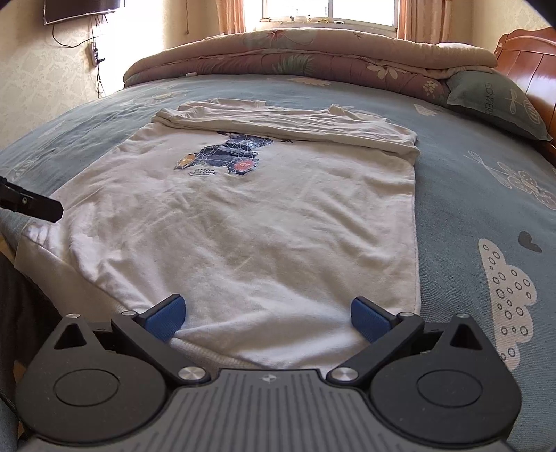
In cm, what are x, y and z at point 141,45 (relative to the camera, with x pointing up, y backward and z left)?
(167.5, -156.4, 109.9)

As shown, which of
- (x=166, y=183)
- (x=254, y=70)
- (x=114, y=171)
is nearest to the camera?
(x=166, y=183)

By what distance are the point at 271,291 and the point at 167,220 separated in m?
0.109

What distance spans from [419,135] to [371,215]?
311 millimetres

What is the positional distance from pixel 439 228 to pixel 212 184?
0.220m

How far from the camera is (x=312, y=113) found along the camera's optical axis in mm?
408

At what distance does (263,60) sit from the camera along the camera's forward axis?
88.2 centimetres

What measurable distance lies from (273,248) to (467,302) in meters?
0.152

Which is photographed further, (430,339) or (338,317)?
(338,317)

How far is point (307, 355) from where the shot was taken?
123 mm

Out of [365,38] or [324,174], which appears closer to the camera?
[324,174]

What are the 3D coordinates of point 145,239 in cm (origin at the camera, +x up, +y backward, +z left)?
(-0.1, -19.0, 9.8)

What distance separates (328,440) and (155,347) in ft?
0.176

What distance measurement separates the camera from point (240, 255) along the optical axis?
181mm

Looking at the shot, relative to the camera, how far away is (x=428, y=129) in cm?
42.4

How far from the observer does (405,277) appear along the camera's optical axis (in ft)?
0.504

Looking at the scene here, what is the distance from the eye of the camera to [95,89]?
1.380 meters

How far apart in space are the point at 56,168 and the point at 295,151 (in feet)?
1.375

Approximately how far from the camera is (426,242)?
189 millimetres

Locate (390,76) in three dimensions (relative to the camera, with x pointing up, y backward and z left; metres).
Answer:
(0.589, -0.730, -0.440)

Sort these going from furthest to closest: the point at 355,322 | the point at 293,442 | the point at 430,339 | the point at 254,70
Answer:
the point at 254,70
the point at 355,322
the point at 430,339
the point at 293,442

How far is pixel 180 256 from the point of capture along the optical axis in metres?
0.181

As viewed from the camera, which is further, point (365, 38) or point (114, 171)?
point (365, 38)
